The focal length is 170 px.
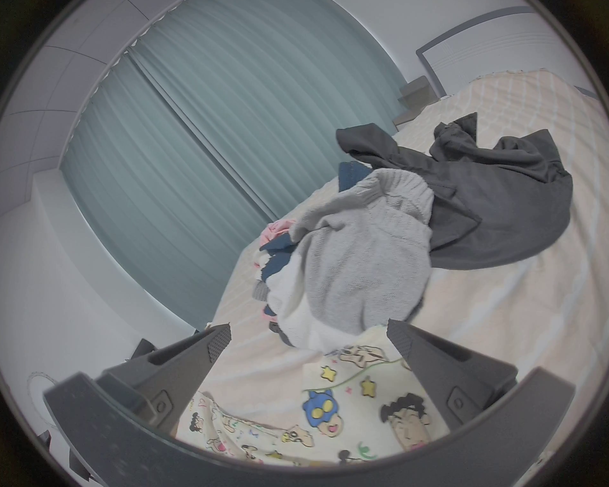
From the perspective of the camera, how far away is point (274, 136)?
1.058 metres

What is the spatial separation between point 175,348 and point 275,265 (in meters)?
0.217

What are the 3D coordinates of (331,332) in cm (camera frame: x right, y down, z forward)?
(2.8, 9.3, 15.9)

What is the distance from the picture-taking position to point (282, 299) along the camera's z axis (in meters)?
0.204

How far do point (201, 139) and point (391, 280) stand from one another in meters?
1.398

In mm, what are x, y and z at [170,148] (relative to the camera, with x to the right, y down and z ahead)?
(-1036, -731, 946)

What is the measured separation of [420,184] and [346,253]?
0.121 m

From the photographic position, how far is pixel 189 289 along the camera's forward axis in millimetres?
1445

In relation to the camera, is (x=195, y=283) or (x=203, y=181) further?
(x=195, y=283)

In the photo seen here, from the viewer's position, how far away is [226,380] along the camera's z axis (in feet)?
0.887

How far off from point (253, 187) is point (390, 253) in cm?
118.6

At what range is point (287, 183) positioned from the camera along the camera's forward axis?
1.208 metres

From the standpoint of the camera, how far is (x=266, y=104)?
3.129 ft

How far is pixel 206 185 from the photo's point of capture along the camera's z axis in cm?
111.6

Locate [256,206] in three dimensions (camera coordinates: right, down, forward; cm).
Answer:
(-37.4, -28.7, 123.7)

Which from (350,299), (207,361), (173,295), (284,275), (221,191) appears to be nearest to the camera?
(207,361)

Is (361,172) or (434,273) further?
(361,172)

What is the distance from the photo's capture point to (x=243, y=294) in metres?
0.552

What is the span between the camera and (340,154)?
1.176 m

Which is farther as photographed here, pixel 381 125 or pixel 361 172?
pixel 381 125

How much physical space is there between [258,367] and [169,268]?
1625 millimetres

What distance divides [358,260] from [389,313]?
6.6 cm

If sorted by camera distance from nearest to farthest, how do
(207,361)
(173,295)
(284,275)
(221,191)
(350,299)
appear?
(207,361)
(350,299)
(284,275)
(221,191)
(173,295)
